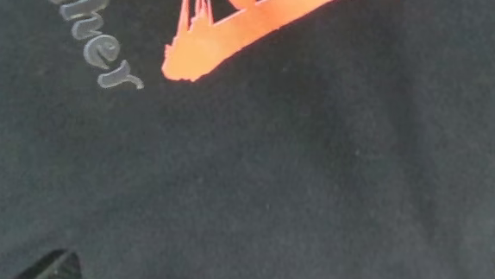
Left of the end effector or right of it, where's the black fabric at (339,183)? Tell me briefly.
Right, judging by the image.

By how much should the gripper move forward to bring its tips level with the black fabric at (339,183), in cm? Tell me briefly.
Roughly 3 cm ahead of the tips.

